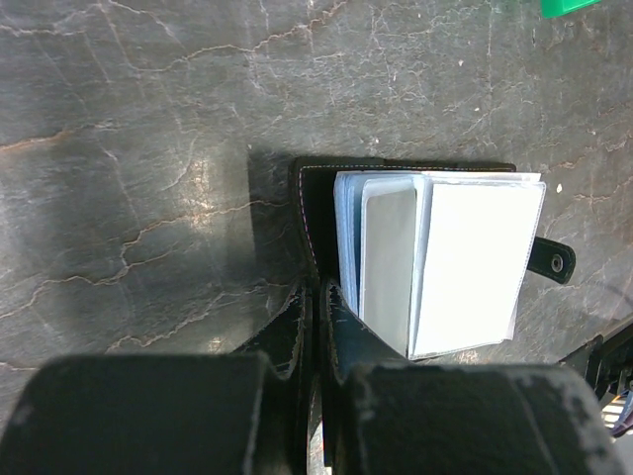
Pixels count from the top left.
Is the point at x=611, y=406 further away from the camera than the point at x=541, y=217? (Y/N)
Y

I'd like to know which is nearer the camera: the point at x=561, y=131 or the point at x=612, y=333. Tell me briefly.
the point at x=561, y=131

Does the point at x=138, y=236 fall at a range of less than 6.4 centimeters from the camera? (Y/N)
N

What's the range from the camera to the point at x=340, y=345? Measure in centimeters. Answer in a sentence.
I'd say 8.4 centimeters.

